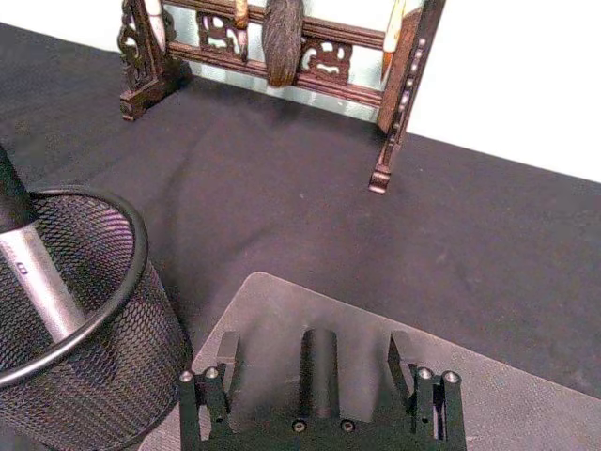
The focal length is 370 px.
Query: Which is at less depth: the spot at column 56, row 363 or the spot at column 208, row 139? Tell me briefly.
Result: Closer: the spot at column 56, row 363
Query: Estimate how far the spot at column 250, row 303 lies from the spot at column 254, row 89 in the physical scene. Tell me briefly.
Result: Looks like 0.268 meters.
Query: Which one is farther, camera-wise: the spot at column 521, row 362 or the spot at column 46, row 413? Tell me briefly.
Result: Looks like the spot at column 521, row 362.
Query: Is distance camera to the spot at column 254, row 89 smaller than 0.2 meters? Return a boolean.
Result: false
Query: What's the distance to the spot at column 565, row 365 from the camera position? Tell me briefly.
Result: Approximately 0.213 meters.
